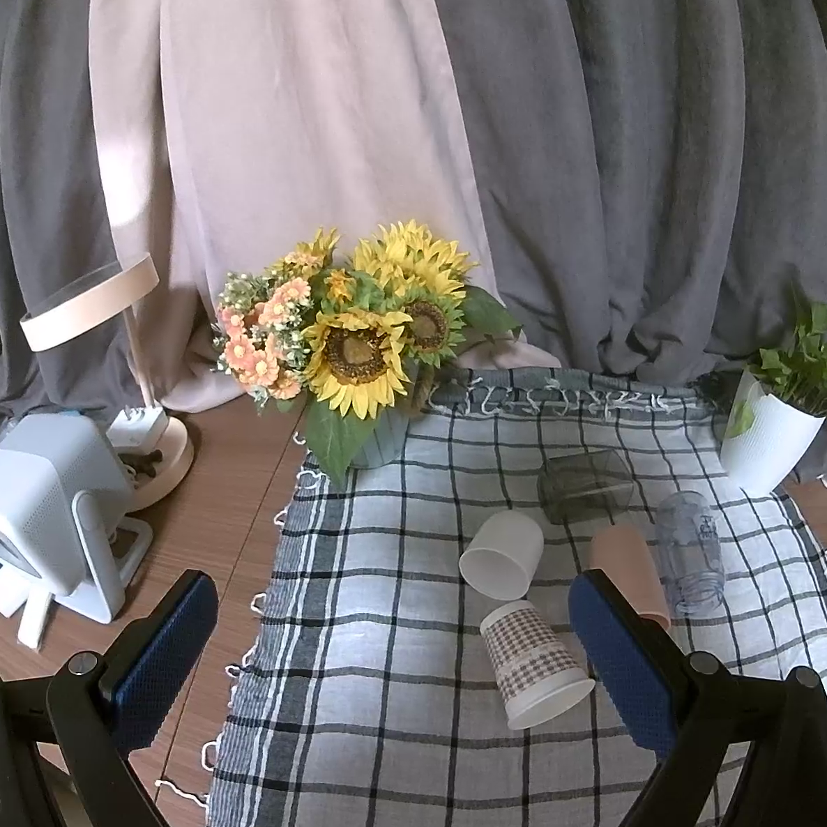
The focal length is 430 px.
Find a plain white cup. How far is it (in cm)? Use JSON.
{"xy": [500, 561], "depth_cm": 35.9}
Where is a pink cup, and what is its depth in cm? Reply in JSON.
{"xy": [620, 551], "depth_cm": 34.5}
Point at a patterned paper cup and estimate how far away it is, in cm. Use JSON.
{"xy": [538, 674], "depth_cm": 26.8}
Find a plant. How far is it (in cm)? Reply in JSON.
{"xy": [318, 328], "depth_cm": 32.9}
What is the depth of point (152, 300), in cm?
57.1
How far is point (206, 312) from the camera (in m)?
0.649
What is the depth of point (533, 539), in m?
0.373
